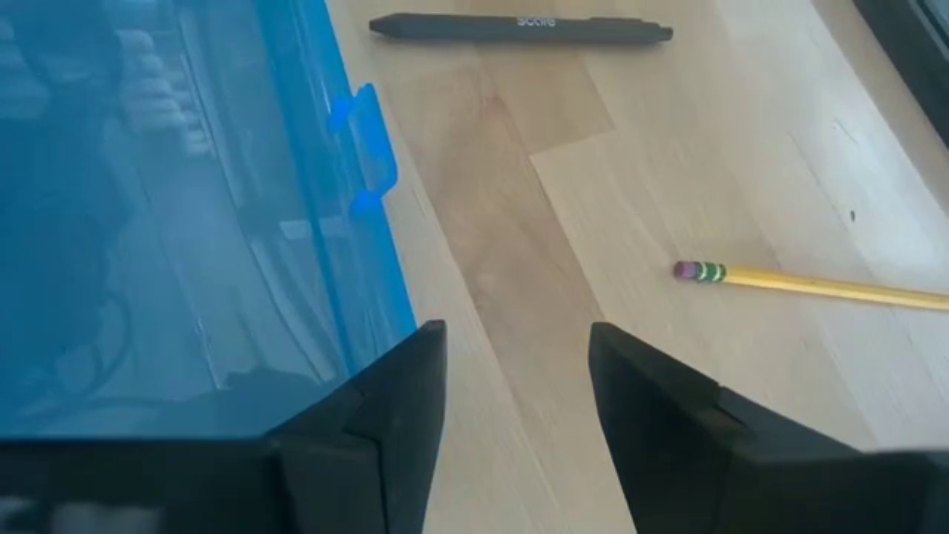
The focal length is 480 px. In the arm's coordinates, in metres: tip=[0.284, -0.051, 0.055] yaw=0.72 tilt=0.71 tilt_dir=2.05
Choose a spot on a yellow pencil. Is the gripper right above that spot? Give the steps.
Yellow pencil: pixel (700, 272)
Going straight down, the gripper lands at: (467, 378)
Gap right in the picture ≈ 0.100 m
Gap up in the picture ≈ 0.046 m
Picture right, in the arm's axes = (cos(yaw), sin(yaw)) = (cos(0.72), sin(0.72)) = (0.752, 0.659)
Picture up, in the arm's axes = (-sin(yaw), cos(yaw)) = (-0.659, 0.752)
Move = gap right × picture right + gap up × picture up = 0.100 × (0.752, 0.659) + 0.046 × (-0.659, 0.752) = (0.045, 0.100) m
Goal = tip + move = (0.284, -0.051) + (0.045, 0.100) = (0.329, 0.049) m
Length of the move = √(0.045² + 0.100²) = 0.110 m
Lined up (within 0.02 m)? 0.110 ≥ 0.02, so no
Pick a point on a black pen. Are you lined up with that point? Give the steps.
Black pen: pixel (598, 30)
Going straight down, the gripper lands at: (467, 378)
Gap right in the picture ≈ 0.060 m
Gap up in the picture ≈ 0.163 m
Picture right, in the arm's axes = (cos(yaw), sin(yaw)) = (cos(0.72), sin(0.72)) = (0.752, 0.659)
Picture up, in the arm's axes = (-sin(yaw), cos(yaw)) = (-0.659, 0.752)
Move = gap right × picture right + gap up × picture up = 0.060 × (0.752, 0.659) + 0.163 × (-0.659, 0.752) = (-0.062, 0.162) m
Goal = tip + move = (0.284, -0.051) + (-0.062, 0.162) = (0.222, 0.111) m
Length of the move = √((-0.062)² + 0.162²) = 0.173 m
Lined up (within 0.02 m)? 0.173 ≥ 0.02, so no
